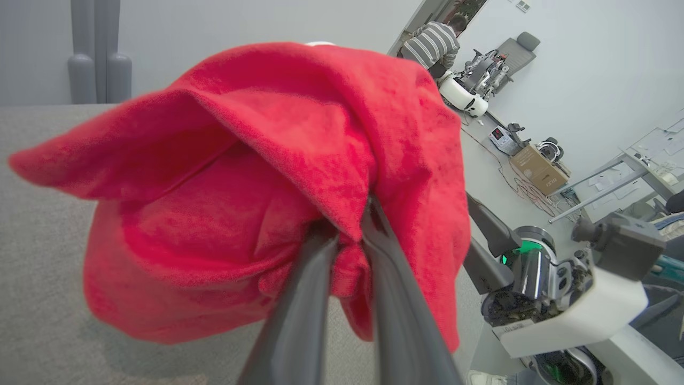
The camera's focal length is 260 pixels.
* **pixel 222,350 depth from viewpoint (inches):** 7
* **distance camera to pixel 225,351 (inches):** 8
